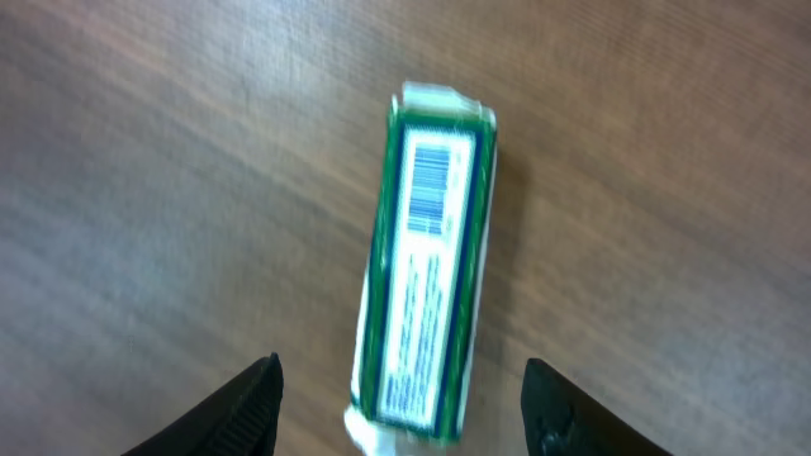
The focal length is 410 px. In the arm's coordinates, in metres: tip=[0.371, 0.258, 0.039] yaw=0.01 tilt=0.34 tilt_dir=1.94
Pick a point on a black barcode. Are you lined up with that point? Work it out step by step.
Black barcode: at (432, 157)
Going straight down, the gripper lands at: (409, 345)
Gap right in the image ~ 0.007 m
Gap up in the image ~ 0.052 m
Image right, in the arm's axes = (cos(yaw), sin(yaw)) = (cos(0.01), sin(0.01)) = (1.000, 0.010)
Image up, in the arm's axes = (-sin(yaw), cos(yaw)) = (-0.010, 1.000)
Move = gap right * image right + gap up * image up = 0.007 * (1.000, 0.010) + 0.052 * (-0.010, 1.000) = (0.006, 0.052) m
Target = tip + move = (0.371, 0.258) + (0.006, 0.052) = (0.377, 0.310) m
Length of the move = sqrt(0.006**2 + 0.052**2) = 0.052 m
Lined up (within 0.02 m)? 0.052 >= 0.02, so no
